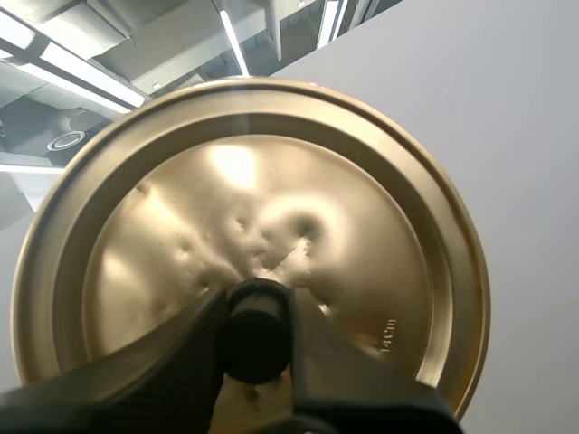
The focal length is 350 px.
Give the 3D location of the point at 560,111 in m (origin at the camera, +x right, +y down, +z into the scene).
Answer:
(0.242, -0.096, 0.318)

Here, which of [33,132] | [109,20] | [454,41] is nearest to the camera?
[454,41]

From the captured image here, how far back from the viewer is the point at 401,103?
0.31 m

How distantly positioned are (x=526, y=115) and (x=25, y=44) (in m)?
1.86

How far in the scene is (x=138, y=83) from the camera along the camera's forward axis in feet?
7.49

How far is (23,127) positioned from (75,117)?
33.0 centimetres

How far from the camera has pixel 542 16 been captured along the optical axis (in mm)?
306

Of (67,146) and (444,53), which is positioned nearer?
(444,53)

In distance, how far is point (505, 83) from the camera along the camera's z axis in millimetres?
312

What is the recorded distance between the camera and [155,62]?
2.12m

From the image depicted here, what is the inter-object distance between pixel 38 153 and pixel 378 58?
8.890 feet

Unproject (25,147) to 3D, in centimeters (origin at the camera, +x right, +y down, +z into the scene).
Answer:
(-175.9, -44.5, 226.7)

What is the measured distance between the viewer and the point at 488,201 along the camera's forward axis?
327 mm

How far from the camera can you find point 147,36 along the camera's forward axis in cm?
185.9

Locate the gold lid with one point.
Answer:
(362, 217)

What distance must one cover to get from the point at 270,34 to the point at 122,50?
3.043 ft

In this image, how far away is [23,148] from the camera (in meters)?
2.27

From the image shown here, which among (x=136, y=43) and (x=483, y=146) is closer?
(x=483, y=146)
